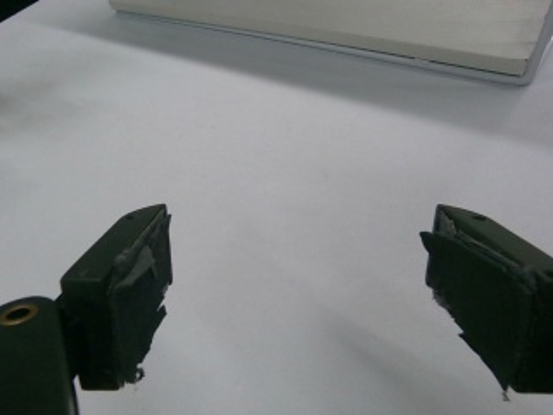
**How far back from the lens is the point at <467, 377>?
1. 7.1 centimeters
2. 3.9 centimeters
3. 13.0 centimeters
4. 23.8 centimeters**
3

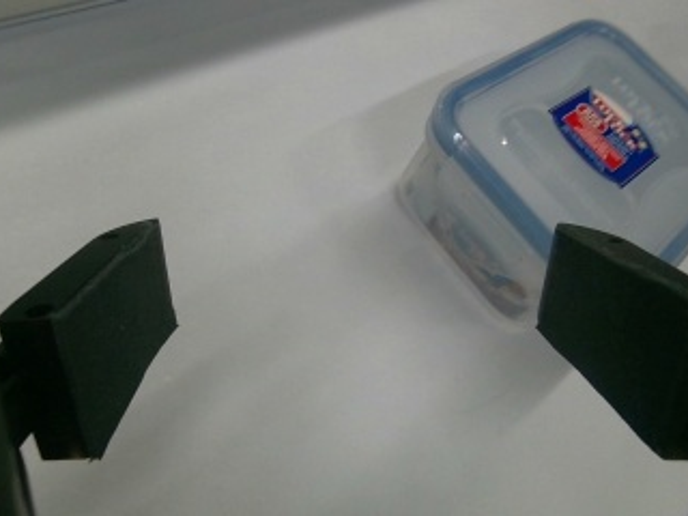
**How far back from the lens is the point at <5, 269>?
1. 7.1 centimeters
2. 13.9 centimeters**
2

